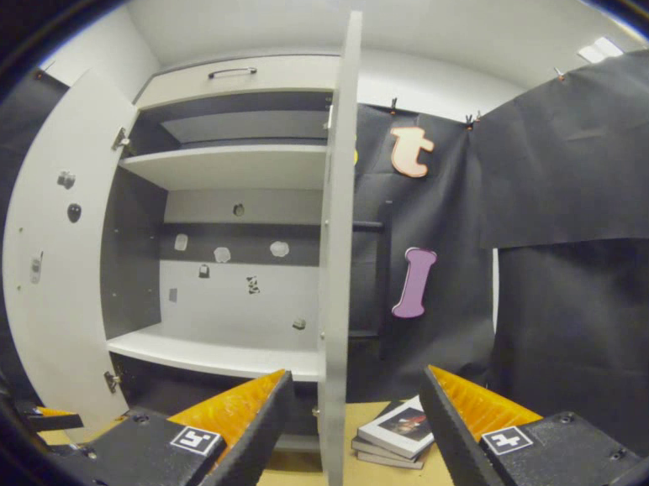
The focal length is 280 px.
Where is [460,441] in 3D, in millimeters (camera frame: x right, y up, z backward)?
(48, -82, -62)

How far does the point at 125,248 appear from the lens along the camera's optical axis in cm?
51.2

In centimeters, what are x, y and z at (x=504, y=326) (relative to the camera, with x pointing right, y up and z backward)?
(66.1, -34.1, -77.5)

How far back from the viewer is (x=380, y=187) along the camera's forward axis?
1.044m

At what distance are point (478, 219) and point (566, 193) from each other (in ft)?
1.676

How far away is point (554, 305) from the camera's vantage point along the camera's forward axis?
0.539m

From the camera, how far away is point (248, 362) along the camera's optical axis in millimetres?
449

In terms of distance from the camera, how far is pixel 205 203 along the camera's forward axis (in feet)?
2.242

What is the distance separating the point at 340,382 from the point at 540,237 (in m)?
0.814

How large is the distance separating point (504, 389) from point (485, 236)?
0.703 m

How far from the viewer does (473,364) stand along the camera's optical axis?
35.23 inches

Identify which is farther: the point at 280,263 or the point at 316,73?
the point at 280,263

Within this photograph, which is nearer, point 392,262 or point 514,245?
point 514,245

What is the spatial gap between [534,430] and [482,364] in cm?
114.6

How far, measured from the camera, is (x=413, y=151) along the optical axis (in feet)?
3.484

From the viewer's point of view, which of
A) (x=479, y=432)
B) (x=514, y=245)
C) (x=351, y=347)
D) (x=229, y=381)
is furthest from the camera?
(x=351, y=347)

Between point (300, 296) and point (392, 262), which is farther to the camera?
point (392, 262)

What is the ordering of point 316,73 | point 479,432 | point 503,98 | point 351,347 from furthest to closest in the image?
point 503,98
point 351,347
point 316,73
point 479,432

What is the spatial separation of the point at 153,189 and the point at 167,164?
17.4 cm

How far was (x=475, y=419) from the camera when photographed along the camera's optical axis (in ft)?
0.240

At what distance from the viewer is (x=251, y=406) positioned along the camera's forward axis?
10.0 cm

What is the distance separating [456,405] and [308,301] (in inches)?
23.55

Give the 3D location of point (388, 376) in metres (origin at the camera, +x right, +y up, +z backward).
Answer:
(0.259, -0.629, -0.961)
